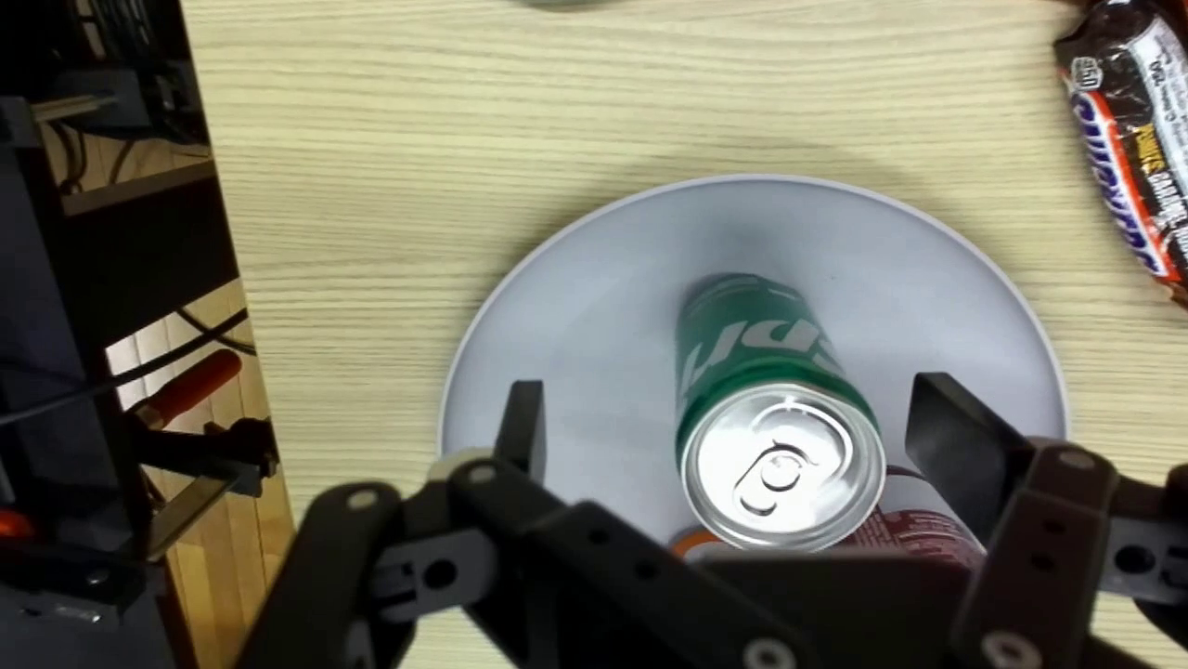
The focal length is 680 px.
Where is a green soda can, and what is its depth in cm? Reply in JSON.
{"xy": [781, 461], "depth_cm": 18.3}
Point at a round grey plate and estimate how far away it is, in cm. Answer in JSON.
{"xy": [922, 309], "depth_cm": 27.1}
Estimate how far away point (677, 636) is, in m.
0.071
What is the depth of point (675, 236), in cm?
26.5
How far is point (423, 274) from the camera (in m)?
0.289
